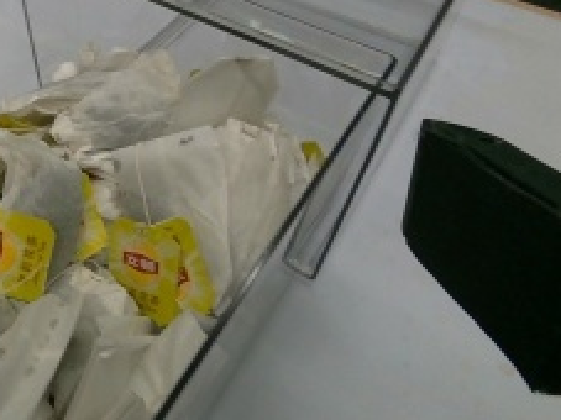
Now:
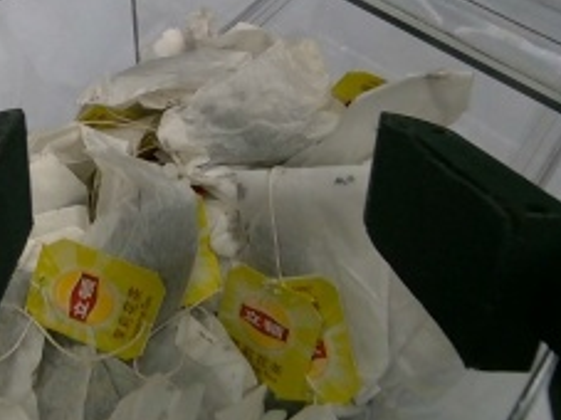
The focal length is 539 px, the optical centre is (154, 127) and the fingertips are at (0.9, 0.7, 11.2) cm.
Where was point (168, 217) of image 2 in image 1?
[54, 179]
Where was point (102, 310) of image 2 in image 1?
[7, 258]
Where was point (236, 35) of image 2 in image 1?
[113, 58]
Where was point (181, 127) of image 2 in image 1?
[70, 124]
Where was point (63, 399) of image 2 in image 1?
out of view
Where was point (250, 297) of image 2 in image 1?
[128, 243]
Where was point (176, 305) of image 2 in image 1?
[70, 257]
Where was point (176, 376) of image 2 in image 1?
[66, 297]
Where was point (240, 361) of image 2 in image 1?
[122, 291]
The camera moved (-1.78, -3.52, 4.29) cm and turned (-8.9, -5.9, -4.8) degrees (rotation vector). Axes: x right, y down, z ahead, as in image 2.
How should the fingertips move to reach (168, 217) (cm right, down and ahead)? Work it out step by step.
Match in image 1: (54, 179)
Lens distortion: small
Corrected for the turn = (54, 179) rotated by (8.9, 5.9, 4.8) degrees = (110, 89)
Shift in y = 89 - 217 = -128 px
Pixels from centre = 89 - 127 = -38 px
Depth = (focal length * move down - pixels from centre * move ahead) / shift = (539 * (-3.52) - (-38) * 4.29) / (-128) = (-1897.28 - (-163.02)) / (-128) = -1734.26 / (-128) = 13.5 cm
Right of the camera = (x - centre x) * depth / focal length = (168 - 154) * 13.5 / 539 = 0.4 cm
Down from the camera = (y - centre y) * depth / focal length = (217 - 127) * 13.5 / 539 = 2.3 cm
Offset = (right, down, depth) - fingertips = (0.4, 2.3, 13.5) - (0.9, 0.7, 11.2) = (-0.5, 1.6, 2.3) cm
If I closed now, would that point be between the fingertips? no
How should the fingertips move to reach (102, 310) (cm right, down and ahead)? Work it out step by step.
Match in image 1: (7, 258)
Lens distortion: small
Corrected for the turn = (7, 258) rotated by (8.9, 5.9, 4.8) degrees = (61, 160)
Shift in y = 160 - 310 = -150 px
Pixels from centre = 160 - 127 = 33 px
Depth = (focal length * move down - pixels from centre * move ahead) / shift = (539 * (-3.52) - 33 * 4.29) / (-150) = (-1897.28 - 141.57) / (-150) = -2038.85 / (-150) = 13.6 cm
Right of the camera = (x - centre x) * depth / focal length = (102 - 154) * 13.6 / 539 = -1.3 cm
Down from the camera = (y - centre y) * depth / focal length = (310 - 127) * 13.6 / 539 = 4.6 cm
Offset = (right, down, depth) - fingertips = (-1.3, 4.6, 13.6) - (0.9, 0.7, 11.2) = (-2.2, 3.9, 2.4) cm
If I closed now, would that point be between the fingertips? no
